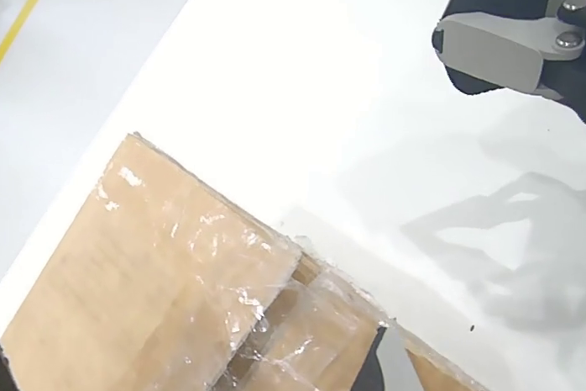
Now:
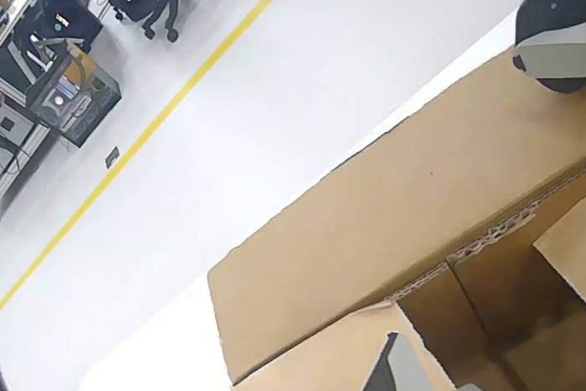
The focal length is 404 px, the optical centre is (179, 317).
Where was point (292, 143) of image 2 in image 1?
[84, 149]
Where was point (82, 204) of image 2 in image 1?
out of view
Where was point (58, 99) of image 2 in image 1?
out of view
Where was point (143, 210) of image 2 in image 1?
out of view
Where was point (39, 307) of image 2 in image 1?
out of view
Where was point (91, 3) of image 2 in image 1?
out of view
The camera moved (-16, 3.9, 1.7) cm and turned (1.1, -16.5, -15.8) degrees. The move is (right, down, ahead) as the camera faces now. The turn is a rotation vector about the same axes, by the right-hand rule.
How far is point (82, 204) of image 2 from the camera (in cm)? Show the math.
Same point in image 1: out of view, so can't triangulate
Estimated depth ≈ 240.4 cm
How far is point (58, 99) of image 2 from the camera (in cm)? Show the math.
Same point in image 1: out of view, so can't triangulate
Estimated depth ≈ 257.5 cm
